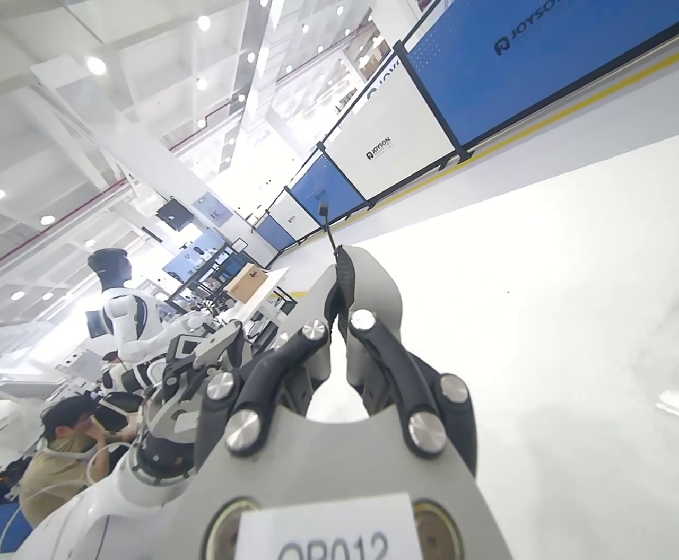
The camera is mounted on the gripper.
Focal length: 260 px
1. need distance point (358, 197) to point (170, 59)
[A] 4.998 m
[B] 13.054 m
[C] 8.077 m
A
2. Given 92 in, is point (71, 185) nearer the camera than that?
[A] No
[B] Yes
A
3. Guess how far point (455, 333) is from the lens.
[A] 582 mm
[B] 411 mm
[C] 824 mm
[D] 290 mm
D
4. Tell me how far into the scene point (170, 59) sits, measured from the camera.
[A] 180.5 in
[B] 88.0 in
A
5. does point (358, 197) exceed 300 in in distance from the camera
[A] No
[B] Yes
A
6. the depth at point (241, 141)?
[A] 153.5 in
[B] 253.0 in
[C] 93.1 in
B
